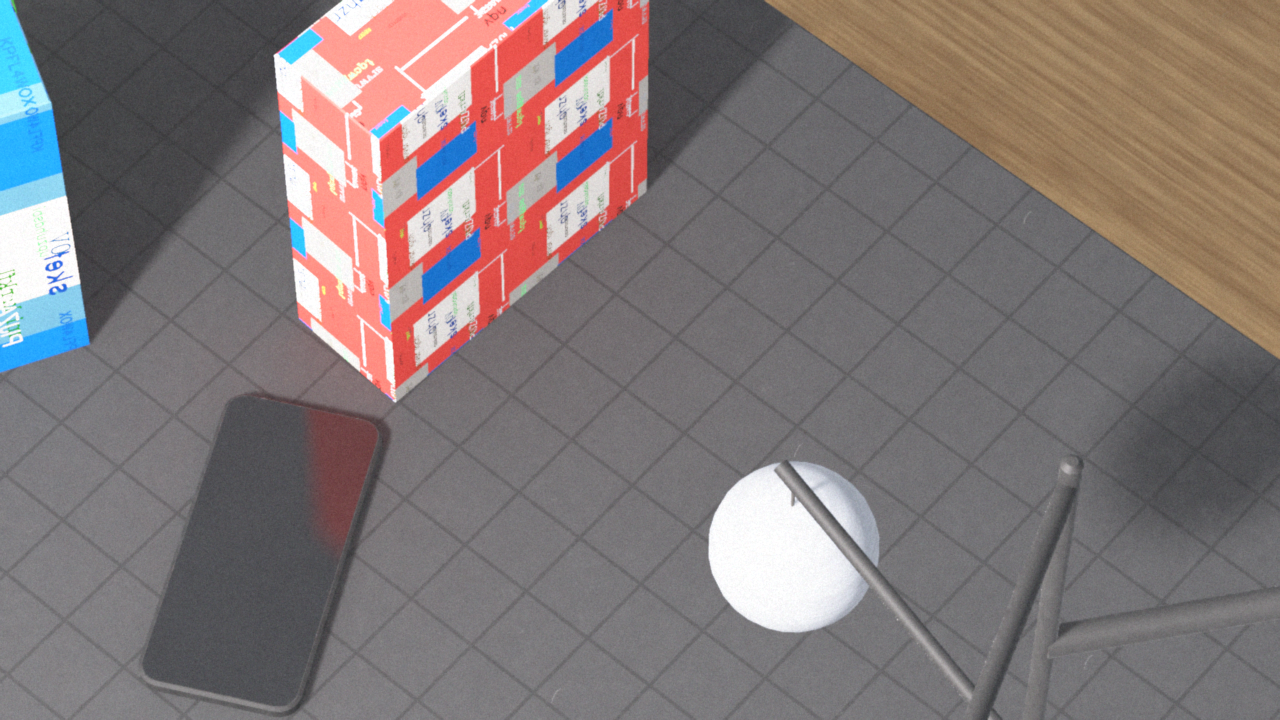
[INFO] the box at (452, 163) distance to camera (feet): 7.3
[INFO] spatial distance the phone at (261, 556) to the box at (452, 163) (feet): 0.7
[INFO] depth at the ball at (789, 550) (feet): 6.5
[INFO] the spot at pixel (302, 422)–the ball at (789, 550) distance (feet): 1.3
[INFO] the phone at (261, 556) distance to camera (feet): 7.5
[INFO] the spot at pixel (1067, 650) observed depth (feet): 6.2
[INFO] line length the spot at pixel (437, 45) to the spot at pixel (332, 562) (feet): 0.8
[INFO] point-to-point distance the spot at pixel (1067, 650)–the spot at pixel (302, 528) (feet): 1.7
